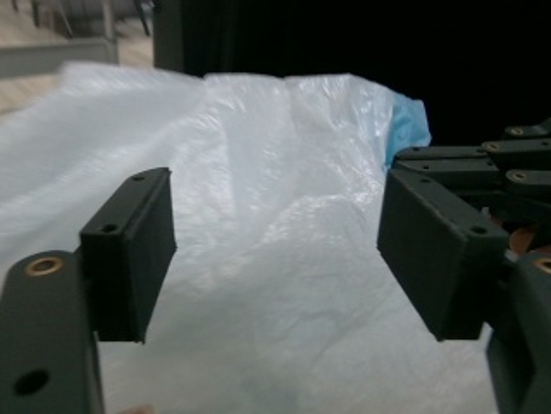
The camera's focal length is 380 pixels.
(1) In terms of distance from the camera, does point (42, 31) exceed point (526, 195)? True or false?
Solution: True
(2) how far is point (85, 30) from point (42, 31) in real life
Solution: About 0.57 metres
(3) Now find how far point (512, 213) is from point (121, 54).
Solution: About 3.29 metres
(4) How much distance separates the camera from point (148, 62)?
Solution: About 2.84 metres
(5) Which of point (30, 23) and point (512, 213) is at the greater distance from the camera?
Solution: Point (30, 23)
